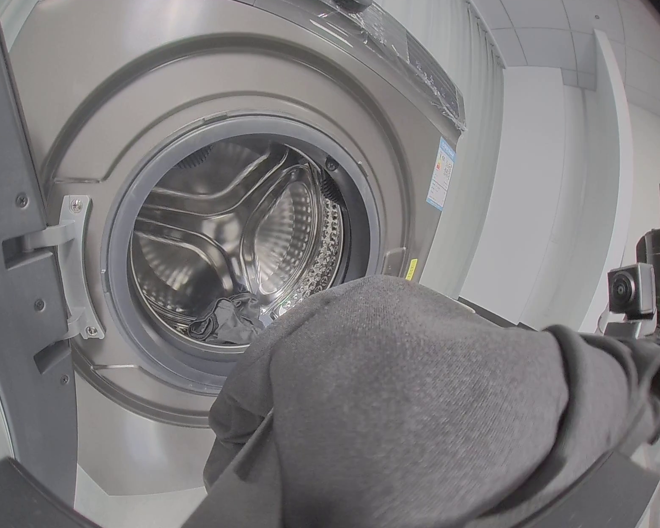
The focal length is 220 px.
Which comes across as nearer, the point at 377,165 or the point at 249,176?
the point at 377,165

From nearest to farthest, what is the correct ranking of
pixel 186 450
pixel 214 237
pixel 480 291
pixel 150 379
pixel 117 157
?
pixel 117 157
pixel 150 379
pixel 186 450
pixel 214 237
pixel 480 291

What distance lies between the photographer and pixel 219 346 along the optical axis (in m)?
0.29

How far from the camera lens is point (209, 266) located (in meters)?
0.45

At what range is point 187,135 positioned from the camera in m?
0.14

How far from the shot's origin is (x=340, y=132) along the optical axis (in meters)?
0.22

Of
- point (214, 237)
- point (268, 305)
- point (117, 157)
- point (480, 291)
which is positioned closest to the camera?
point (117, 157)

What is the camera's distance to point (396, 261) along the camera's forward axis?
350 millimetres

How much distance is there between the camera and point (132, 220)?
0.13 metres

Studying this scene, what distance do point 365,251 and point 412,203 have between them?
0.346 feet

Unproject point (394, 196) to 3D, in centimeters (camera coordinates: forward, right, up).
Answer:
(30.2, 9.1, 9.5)

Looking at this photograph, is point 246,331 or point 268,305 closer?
point 246,331

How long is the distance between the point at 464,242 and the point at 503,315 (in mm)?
891

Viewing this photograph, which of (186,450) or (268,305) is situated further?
(268,305)

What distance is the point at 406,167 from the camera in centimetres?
28.8

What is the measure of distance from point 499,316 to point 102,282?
8.864 feet

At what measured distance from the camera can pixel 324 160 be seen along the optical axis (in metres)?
0.24

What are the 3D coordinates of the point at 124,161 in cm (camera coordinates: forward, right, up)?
(11.8, -15.4, 8.4)

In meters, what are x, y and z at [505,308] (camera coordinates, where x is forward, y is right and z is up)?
(1.896, 1.804, -0.413)

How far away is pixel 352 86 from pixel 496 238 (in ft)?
8.10

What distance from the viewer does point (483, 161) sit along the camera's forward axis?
165.7cm

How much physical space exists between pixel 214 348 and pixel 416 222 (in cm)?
36.4

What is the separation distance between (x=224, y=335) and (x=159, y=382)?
0.512 ft
